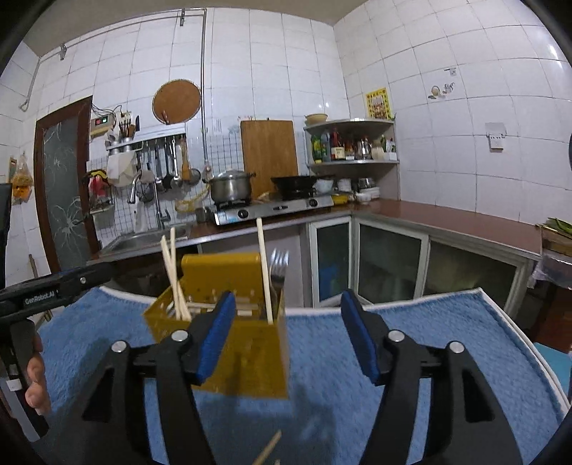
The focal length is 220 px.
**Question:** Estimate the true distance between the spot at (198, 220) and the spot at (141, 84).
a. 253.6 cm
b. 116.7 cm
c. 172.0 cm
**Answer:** b

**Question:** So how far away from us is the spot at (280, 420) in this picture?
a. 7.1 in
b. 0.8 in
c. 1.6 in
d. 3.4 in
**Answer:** a

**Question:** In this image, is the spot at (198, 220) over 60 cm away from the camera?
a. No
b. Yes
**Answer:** b

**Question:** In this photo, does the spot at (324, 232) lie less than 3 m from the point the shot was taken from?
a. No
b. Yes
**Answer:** b

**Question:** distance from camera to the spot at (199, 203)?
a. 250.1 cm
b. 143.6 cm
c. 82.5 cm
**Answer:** b

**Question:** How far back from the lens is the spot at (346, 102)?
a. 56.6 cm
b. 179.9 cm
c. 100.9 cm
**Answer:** b

